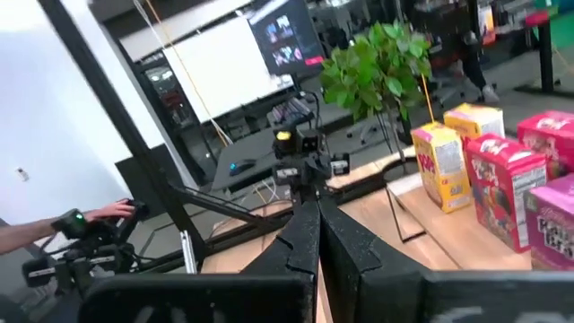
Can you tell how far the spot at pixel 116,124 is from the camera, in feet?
Around 2.3 ft.
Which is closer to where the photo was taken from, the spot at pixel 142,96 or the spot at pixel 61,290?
The spot at pixel 61,290.
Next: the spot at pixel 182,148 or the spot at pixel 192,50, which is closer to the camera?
The spot at pixel 192,50.
